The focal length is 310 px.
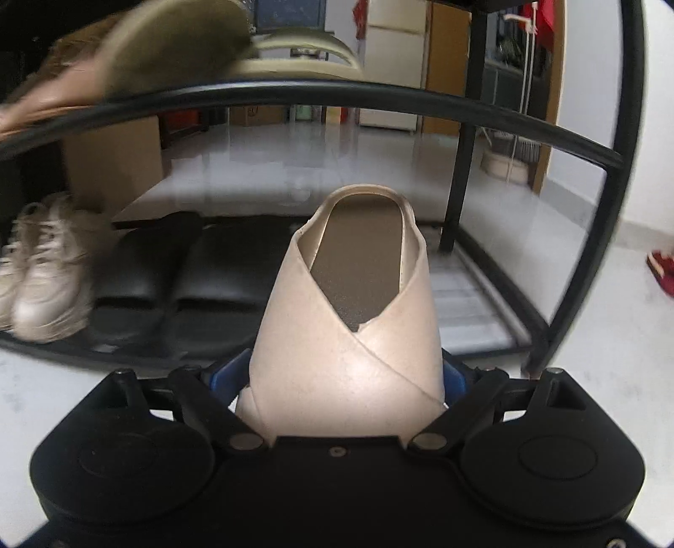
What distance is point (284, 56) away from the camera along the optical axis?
0.535 feet

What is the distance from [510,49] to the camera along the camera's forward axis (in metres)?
2.127

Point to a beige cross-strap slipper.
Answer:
[350,312]

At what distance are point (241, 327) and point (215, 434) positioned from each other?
0.759 feet

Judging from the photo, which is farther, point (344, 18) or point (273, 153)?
point (344, 18)

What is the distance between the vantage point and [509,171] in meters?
1.187

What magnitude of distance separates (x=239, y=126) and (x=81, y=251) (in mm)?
2390

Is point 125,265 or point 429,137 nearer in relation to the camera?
point 125,265

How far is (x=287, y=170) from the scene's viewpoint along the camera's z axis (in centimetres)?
104.8

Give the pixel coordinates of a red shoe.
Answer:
[661, 274]

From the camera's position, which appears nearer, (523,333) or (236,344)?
(236,344)

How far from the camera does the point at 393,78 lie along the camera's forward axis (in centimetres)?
217.7

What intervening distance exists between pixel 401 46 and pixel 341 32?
2.427 feet

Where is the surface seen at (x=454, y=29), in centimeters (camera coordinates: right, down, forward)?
(93.5, -196.7, 181.3)

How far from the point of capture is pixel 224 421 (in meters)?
0.062

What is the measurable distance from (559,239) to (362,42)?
2383 mm

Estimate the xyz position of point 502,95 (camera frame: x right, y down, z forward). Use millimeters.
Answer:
(1398, -1530, 2078)

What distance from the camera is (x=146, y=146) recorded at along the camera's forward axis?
0.776 m

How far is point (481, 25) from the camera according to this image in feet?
1.107
